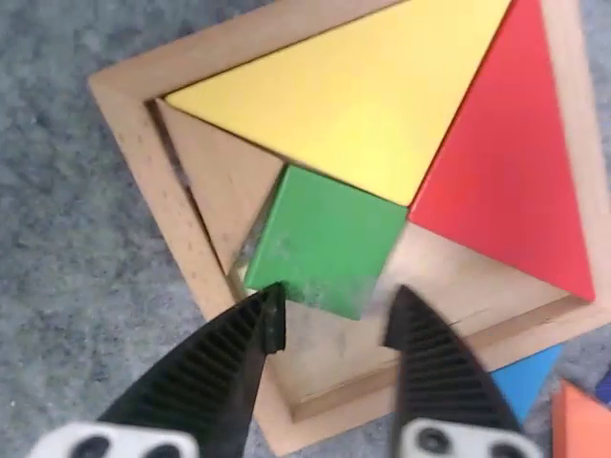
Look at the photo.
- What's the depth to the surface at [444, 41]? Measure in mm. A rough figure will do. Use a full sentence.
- Measured from the camera, the surface at [444, 41] is 110 mm away.
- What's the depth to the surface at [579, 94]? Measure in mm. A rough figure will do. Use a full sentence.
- Measured from the camera, the surface at [579, 94] is 118 mm away.
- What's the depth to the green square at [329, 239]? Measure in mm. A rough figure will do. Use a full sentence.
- Measured from the camera, the green square at [329, 239] is 121 mm away.
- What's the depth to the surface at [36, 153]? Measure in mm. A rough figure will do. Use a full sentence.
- Measured from the camera, the surface at [36, 153] is 113 mm away.
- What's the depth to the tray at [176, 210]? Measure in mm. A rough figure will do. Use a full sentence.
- Measured from the camera, the tray at [176, 210] is 112 mm away.
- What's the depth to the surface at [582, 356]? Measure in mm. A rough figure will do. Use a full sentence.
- Measured from the camera, the surface at [582, 356] is 151 mm away.
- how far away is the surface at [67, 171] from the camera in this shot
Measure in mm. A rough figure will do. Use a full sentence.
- In this image, the depth of the surface at [67, 171] is roughly 115 mm.
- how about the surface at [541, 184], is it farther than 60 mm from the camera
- yes
